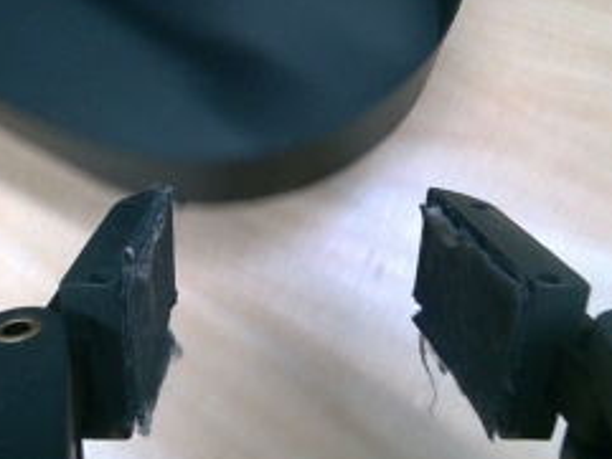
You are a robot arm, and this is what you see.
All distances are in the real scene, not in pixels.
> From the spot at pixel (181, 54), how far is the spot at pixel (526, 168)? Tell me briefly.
Close to 11.5 centimetres.
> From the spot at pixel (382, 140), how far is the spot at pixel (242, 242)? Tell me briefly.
Close to 5.2 centimetres.
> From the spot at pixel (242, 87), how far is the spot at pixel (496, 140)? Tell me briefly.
Close to 8.1 centimetres.
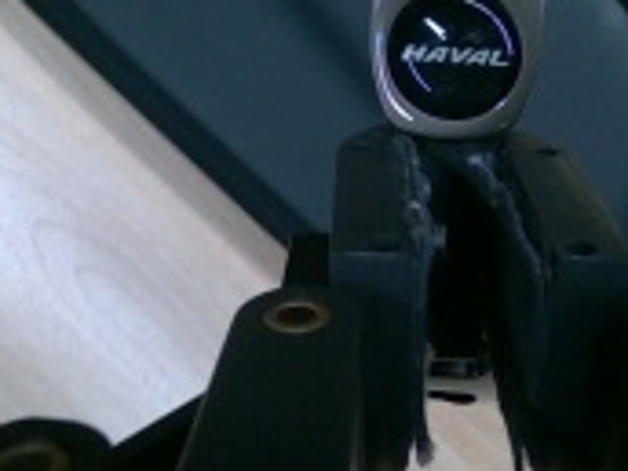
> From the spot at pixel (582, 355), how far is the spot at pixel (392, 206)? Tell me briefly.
Close to 2.5 centimetres.
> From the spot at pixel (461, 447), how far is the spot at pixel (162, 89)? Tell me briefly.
Close to 16.0 centimetres.
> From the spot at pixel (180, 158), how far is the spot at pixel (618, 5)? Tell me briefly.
Close to 16.4 centimetres.
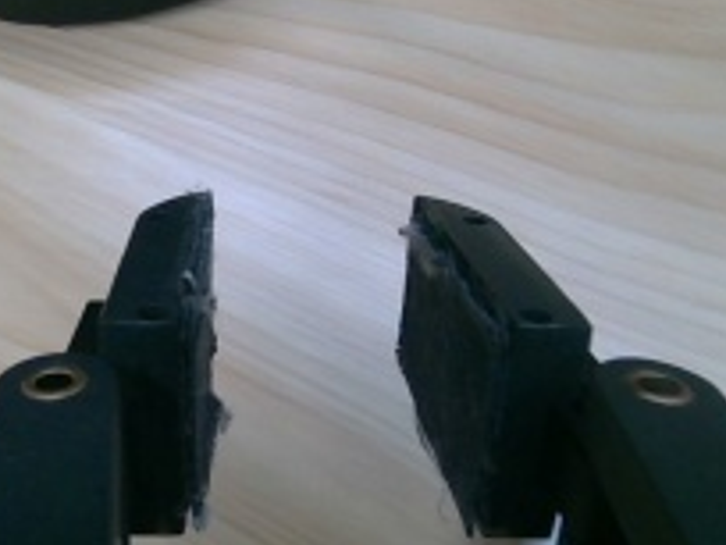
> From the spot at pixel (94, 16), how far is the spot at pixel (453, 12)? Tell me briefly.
Close to 8.9 centimetres.
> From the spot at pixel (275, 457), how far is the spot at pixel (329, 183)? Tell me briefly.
Close to 6.1 centimetres.
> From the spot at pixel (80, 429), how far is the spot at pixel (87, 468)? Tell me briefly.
Close to 0.5 centimetres.
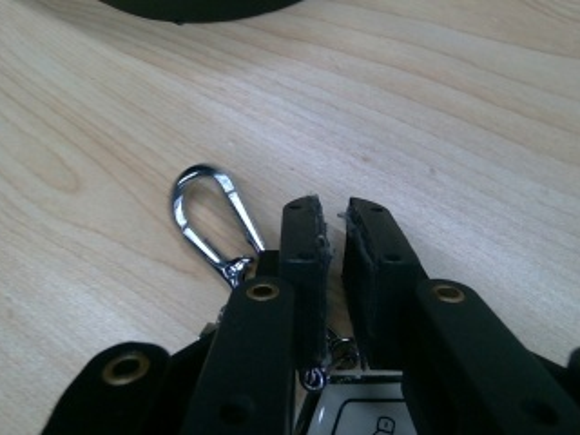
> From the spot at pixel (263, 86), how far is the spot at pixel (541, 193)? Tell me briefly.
Close to 9.2 centimetres.
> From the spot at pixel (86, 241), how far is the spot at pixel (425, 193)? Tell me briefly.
Close to 10.3 centimetres.
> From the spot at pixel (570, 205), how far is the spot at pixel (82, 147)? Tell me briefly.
Close to 15.2 centimetres.
